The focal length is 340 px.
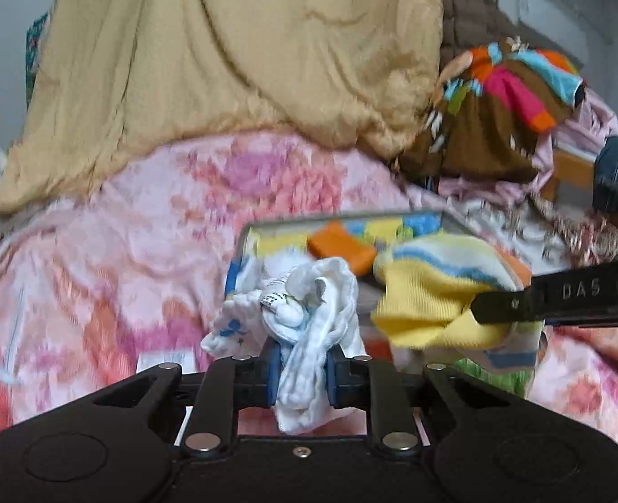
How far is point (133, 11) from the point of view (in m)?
0.70

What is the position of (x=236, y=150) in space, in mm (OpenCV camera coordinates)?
(-151, -213, 677)

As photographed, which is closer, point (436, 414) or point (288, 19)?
point (436, 414)

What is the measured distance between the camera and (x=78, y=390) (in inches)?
6.90

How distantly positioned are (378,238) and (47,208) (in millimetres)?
582

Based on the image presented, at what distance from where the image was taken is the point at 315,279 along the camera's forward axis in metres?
0.14

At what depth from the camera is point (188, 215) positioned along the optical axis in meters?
0.56

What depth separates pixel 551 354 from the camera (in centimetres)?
28.9

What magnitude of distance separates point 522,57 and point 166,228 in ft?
2.73

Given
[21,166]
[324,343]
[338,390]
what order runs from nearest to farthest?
1. [338,390]
2. [324,343]
3. [21,166]

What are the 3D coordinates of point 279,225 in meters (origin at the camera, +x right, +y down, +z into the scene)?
(-0.050, -0.043, 0.562)

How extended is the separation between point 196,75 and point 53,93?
1.505ft

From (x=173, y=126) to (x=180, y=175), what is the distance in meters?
0.14

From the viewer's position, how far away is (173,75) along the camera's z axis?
0.71 meters

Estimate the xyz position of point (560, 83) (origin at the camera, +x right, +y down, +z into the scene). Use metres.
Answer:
(0.538, -0.365, 0.502)

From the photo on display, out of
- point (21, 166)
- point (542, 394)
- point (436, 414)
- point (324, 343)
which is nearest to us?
point (436, 414)

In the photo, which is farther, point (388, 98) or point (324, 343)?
point (388, 98)

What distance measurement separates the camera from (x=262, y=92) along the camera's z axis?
75.5cm

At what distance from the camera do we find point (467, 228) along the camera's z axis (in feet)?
1.67

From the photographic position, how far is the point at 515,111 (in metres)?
0.55

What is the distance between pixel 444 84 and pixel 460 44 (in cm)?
15.1

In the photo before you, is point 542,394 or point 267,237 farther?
point 267,237

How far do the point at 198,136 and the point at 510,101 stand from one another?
66.5 centimetres
